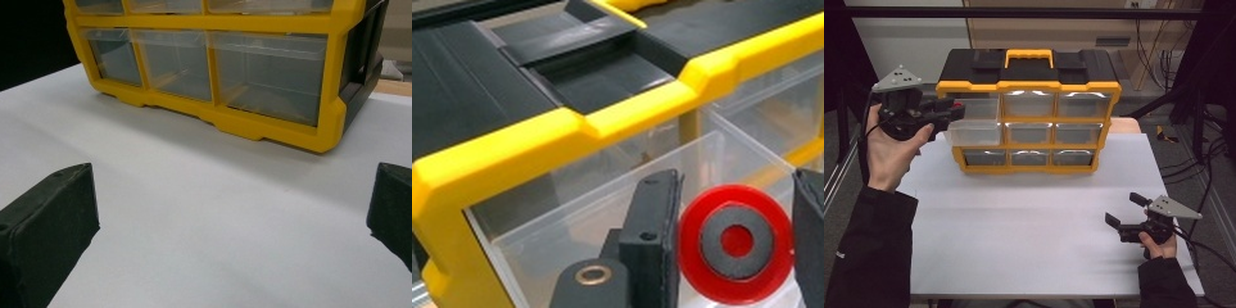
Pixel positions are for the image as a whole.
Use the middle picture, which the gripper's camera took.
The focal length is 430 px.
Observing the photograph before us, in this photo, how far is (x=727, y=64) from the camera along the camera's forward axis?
210mm

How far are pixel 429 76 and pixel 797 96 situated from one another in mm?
210

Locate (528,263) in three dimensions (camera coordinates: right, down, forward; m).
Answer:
(-0.036, 0.045, 0.182)

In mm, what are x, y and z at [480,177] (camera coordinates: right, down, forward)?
(-50, 9, 171)

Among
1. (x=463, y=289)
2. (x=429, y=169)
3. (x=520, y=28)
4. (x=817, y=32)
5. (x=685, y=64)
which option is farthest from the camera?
(x=520, y=28)

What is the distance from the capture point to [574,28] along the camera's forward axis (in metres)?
0.265

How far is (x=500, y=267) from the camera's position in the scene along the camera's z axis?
17.1 cm

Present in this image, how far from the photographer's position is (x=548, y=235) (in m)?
0.182

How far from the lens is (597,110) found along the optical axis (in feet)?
0.664

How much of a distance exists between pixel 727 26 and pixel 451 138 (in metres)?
0.156

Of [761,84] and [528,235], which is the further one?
[761,84]

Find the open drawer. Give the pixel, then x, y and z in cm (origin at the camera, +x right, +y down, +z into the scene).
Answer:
(566,231), at (-2.1, 3.3, 18.7)

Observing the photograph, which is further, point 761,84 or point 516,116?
point 761,84

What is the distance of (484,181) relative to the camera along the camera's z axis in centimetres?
17.2

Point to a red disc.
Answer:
(737, 241)

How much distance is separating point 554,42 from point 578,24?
4.3cm

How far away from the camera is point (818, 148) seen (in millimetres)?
312

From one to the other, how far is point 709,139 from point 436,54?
151 millimetres

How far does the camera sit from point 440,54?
0.248 meters
